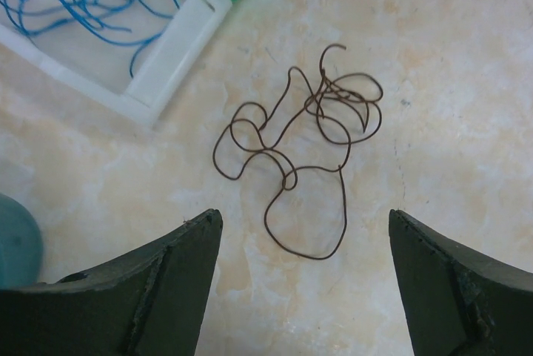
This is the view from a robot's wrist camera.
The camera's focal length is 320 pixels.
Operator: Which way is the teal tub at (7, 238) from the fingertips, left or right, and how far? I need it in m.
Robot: About 0.211 metres left, I think.
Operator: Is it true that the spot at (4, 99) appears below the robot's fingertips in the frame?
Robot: No.
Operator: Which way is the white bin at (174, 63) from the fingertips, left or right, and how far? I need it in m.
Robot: About 0.099 metres left, I think.
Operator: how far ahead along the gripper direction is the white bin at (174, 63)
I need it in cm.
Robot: Approx. 14.0 centimetres.
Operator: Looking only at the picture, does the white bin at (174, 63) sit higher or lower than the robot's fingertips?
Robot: The white bin at (174, 63) is higher in the picture.
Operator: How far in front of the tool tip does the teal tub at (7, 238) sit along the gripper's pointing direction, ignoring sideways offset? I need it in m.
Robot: 0.030 metres forward.
